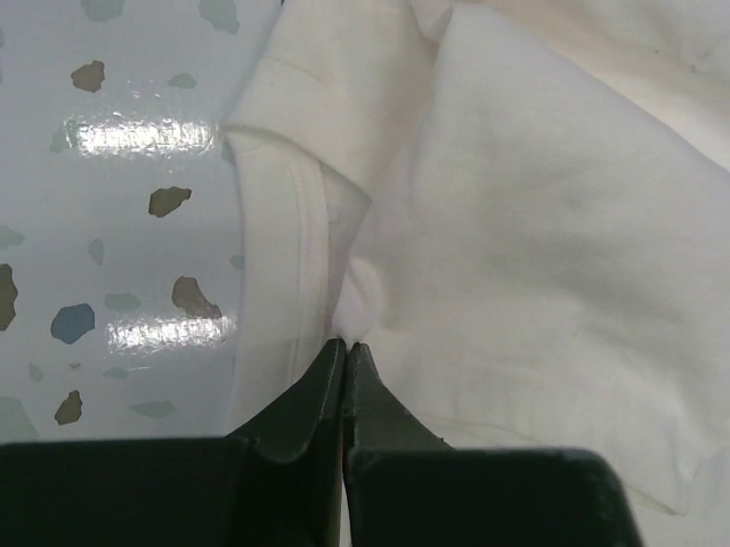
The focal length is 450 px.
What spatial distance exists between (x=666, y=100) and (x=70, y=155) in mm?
207

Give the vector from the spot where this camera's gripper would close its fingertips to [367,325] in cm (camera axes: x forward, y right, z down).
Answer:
(1.3, 0.7, -0.7)

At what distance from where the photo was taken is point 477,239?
0.505 ft

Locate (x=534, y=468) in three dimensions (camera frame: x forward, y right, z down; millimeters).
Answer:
(33, 12, 14)

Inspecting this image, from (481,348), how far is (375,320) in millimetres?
43

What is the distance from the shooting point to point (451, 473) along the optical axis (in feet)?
0.106

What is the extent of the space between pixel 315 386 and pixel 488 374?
9.4 centimetres

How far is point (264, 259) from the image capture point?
0.523 feet

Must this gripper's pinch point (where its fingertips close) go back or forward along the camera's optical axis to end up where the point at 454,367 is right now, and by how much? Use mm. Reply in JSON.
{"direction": "forward", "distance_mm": 24}

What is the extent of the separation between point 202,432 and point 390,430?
0.115 m

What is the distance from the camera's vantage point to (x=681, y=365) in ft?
0.567

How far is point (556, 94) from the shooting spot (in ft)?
0.422

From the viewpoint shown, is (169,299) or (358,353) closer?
(358,353)

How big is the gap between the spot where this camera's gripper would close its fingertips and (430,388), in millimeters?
43

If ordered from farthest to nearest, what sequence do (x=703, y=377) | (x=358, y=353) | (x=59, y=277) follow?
(x=703, y=377) > (x=59, y=277) > (x=358, y=353)

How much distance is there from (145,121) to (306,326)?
3.49 inches

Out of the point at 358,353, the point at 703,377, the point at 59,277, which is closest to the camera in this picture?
the point at 358,353

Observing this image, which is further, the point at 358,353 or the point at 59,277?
the point at 59,277

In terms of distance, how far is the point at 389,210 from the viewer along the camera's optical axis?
153 mm

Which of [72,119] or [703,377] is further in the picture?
[703,377]

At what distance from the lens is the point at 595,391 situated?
0.586 ft

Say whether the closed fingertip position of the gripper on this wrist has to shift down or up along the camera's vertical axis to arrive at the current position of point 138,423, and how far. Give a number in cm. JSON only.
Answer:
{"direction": "down", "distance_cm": 2.9}

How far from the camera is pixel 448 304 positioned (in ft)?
0.544

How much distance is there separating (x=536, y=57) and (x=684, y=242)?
80 millimetres

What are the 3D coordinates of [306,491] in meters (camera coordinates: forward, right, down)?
(0.051, -0.008, 0.025)

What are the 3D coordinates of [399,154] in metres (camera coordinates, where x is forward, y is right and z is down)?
(0.153, 0.009, -0.042)

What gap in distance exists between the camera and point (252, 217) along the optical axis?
0.512ft
